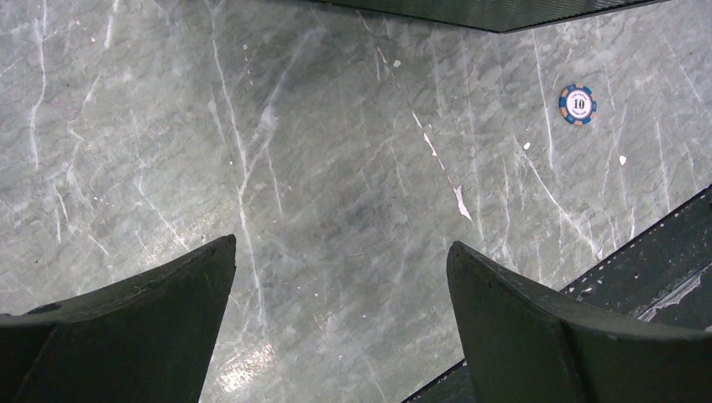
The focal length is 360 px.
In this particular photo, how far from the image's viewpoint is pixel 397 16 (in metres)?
0.32

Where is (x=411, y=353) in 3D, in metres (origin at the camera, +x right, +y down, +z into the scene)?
(0.049, 0.129, 0.310)

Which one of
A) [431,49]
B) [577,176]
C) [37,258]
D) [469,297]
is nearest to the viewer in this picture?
[469,297]

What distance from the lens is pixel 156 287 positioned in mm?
92

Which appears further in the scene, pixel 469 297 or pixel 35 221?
pixel 35 221

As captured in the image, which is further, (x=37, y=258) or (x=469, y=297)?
(x=37, y=258)

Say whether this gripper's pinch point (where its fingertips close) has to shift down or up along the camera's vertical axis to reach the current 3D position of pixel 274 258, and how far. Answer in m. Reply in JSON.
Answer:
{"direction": "down", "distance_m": 0.026}

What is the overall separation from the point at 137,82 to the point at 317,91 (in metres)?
0.14

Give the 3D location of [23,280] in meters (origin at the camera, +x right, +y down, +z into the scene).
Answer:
(-0.239, 0.055, 0.259)

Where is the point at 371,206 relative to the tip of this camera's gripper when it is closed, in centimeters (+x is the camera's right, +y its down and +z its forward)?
(2.0, -1.5, 15.8)

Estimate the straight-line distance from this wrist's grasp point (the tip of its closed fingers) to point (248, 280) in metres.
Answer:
0.16

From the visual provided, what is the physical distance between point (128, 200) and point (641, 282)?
1.535 ft

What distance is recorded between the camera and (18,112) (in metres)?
0.26

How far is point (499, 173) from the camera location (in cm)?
33.0

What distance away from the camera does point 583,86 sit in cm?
34.6

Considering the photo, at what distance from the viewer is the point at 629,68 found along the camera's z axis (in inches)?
14.20

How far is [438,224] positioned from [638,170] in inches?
8.66

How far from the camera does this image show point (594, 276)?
0.34 m

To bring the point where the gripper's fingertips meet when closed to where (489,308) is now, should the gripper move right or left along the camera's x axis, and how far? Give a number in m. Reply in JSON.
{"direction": "right", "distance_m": 0.044}

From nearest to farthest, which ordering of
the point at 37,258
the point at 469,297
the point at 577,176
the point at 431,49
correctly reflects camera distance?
the point at 469,297
the point at 37,258
the point at 431,49
the point at 577,176

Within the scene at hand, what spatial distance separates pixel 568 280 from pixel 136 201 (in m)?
0.38

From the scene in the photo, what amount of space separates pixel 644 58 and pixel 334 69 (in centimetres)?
31.9

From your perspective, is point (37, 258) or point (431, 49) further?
point (431, 49)

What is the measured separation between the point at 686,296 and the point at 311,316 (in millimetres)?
371

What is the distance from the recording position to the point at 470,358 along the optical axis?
0.12m

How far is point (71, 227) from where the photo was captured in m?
0.27

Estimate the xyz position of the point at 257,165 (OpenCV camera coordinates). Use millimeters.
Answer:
(-79, -31, 292)
